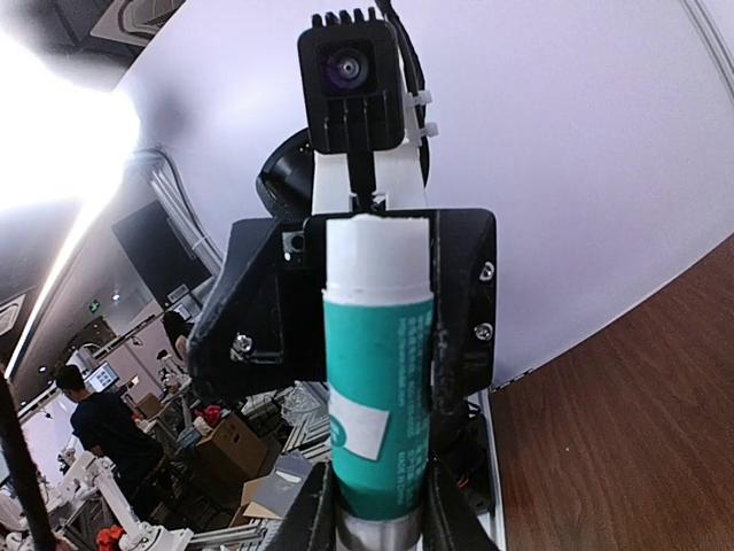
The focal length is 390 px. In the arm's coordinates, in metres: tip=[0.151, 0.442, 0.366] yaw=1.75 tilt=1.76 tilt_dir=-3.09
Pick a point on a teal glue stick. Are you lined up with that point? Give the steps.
Teal glue stick: pixel (379, 299)
Going straight down, the gripper lands: below the picture
Error right in the picture ≈ 0.031 m
Error up in the picture ≈ -0.013 m (measured parallel to the ground, though from here the point appears above the landing spot)
Picture right, in the arm's axes = (cos(yaw), sin(yaw)) = (cos(1.75), sin(1.75)) = (-0.178, 0.984)
Picture up, in the arm's axes = (-sin(yaw), cos(yaw)) = (-0.984, -0.178)
Move = error right · picture right + error up · picture up = 0.031 · (-0.178, 0.984) + (-0.013) · (-0.984, -0.178) = (0.007, 0.033) m
New position = tip + move = (0.151, 0.442) + (0.007, 0.033) = (0.158, 0.475) m
Distance to move = √(0.007² + 0.033²) = 0.034 m
Lined up (within 0.02 m)? 0.034 ≥ 0.02, so no
